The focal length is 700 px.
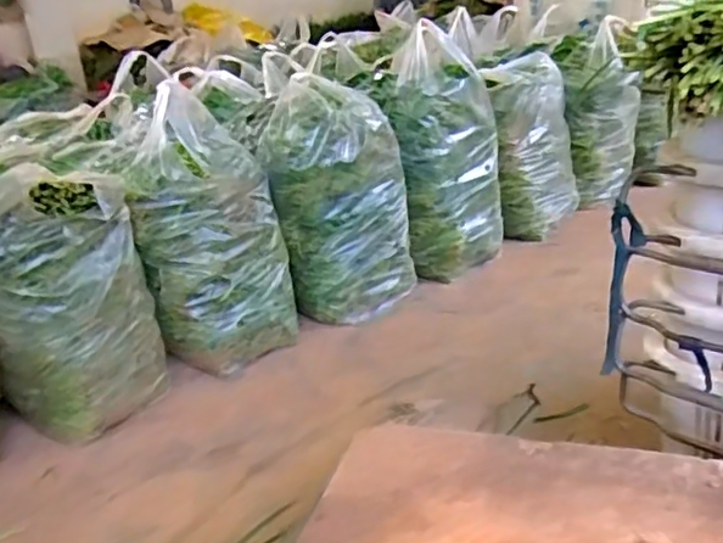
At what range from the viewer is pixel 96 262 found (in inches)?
50.56

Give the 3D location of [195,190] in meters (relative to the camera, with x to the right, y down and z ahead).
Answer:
(-0.331, -0.161, 1.393)

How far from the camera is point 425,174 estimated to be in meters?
1.746

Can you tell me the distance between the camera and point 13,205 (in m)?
1.165

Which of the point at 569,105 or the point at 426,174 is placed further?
the point at 569,105

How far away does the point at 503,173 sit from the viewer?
6.409 ft

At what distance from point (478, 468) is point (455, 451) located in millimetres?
31

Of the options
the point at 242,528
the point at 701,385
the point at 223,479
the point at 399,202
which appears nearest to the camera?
the point at 701,385

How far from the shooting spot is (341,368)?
148.6 centimetres

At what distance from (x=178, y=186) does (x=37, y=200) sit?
0.872 ft

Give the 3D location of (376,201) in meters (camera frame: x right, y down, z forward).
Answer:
(0.035, -0.162, 1.620)

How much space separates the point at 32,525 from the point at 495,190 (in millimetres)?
1303

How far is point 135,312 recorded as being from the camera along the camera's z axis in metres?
1.343

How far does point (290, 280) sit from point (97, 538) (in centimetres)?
67.9

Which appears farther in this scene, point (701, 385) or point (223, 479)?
point (223, 479)

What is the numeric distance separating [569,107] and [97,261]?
1448 millimetres

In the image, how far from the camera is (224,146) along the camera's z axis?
1.507 meters

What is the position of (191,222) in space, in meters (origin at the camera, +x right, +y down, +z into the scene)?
(-0.343, -0.100, 1.412)

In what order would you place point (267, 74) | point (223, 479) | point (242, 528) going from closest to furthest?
point (242, 528) → point (223, 479) → point (267, 74)

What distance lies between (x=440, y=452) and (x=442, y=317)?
1.001m

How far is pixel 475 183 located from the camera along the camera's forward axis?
1.801 metres

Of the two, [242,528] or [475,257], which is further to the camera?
[475,257]

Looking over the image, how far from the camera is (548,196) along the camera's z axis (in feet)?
6.492
